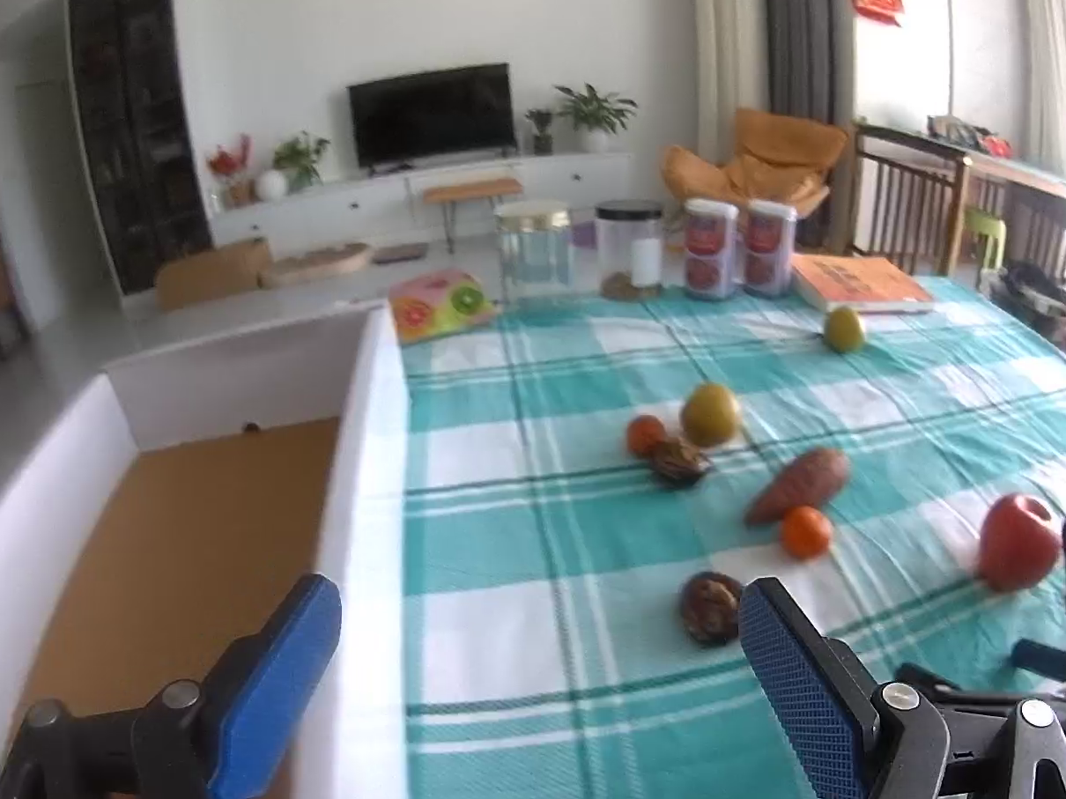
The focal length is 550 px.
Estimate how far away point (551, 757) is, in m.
0.230
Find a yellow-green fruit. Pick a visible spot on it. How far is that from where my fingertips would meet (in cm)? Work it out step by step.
Where the fingertips would meet: pixel (534, 573), depth ≈ 13.1 cm
Yellow-green fruit: pixel (711, 410), depth ≈ 39.6 cm
Ahead = object depth - fingertip depth = 39.6 - 13.1 = 26.5 cm
Right of the fingertips ≈ 13.3 cm
Down from the fingertips ≈ -5.0 cm
Total distance = sqrt(ahead^2 + right^2 + down^2) = sqrt(26.5^2 + 13.3^2 + (-5.0)^2) = 30.1 cm
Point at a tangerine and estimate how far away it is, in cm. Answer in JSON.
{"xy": [804, 534], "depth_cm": 30.6}
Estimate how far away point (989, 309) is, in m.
0.627
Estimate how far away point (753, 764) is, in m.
0.212
